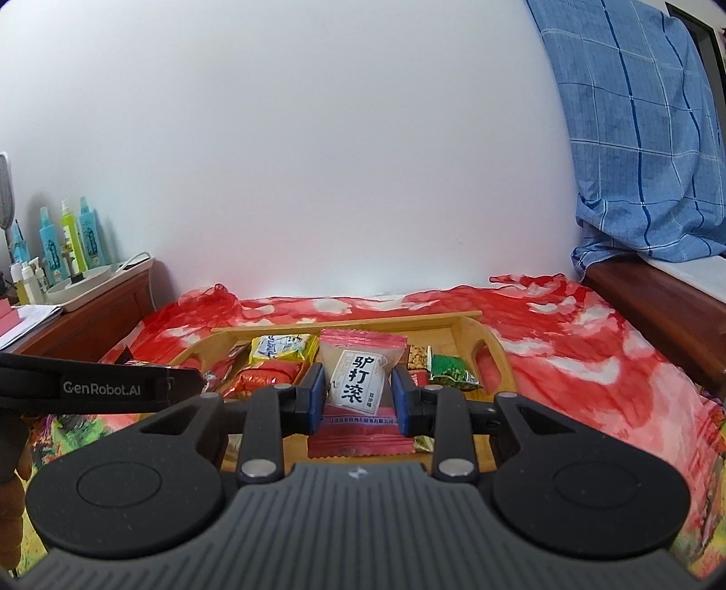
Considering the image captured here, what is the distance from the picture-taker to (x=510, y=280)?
2.020ft

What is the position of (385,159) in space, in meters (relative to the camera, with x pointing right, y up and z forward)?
(0.051, 0.242, 0.605)

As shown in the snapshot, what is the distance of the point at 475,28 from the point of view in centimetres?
48.1

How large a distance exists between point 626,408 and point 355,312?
42.0cm

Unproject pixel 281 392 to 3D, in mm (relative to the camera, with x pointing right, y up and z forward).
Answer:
(-24, -31, 98)

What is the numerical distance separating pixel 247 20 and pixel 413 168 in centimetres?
48.4

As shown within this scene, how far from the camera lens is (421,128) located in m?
0.576

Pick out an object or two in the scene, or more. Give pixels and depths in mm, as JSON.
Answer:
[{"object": "pink pastry packet", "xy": [359, 384], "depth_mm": 131}]

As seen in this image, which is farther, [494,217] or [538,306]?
[494,217]

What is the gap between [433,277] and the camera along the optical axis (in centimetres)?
67.4

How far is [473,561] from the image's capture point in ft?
0.110

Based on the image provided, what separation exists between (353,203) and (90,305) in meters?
0.555

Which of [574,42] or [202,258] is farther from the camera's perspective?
[202,258]

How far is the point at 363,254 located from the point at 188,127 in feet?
1.574

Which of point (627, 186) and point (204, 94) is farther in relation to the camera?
point (204, 94)

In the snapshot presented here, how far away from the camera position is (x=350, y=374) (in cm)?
13.5

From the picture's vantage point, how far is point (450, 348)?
1.257 ft

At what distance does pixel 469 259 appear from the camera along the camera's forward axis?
65.2 centimetres
